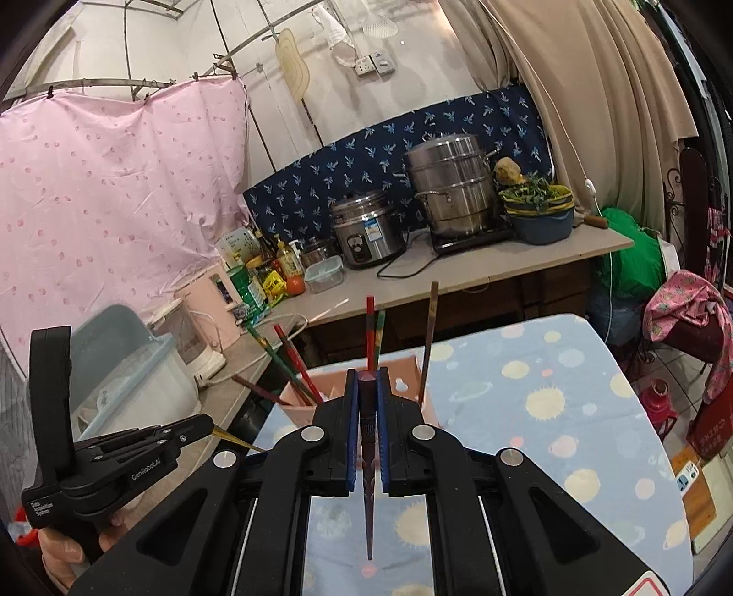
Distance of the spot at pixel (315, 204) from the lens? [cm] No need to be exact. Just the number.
128
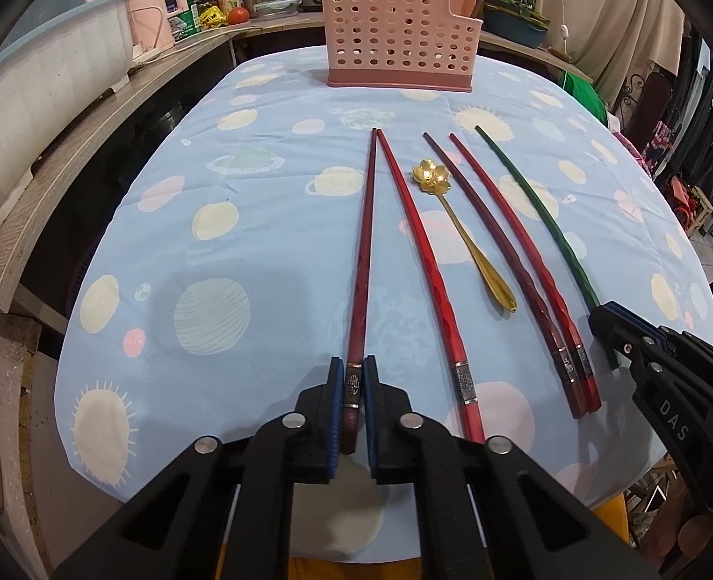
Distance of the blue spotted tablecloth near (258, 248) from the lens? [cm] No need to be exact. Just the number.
16
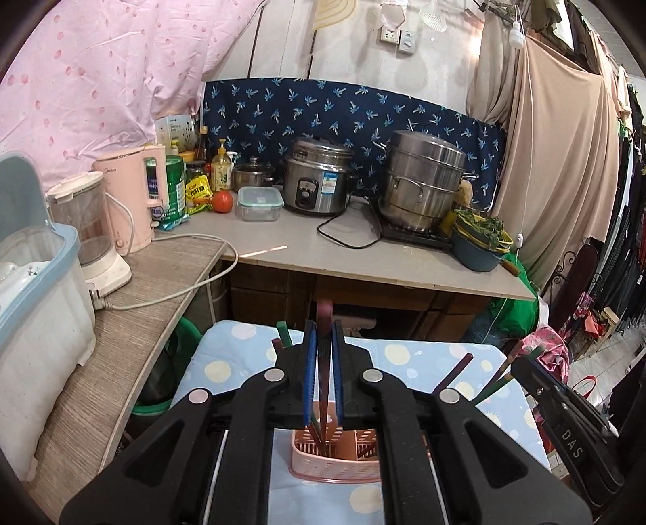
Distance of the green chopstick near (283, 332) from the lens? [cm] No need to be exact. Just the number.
17
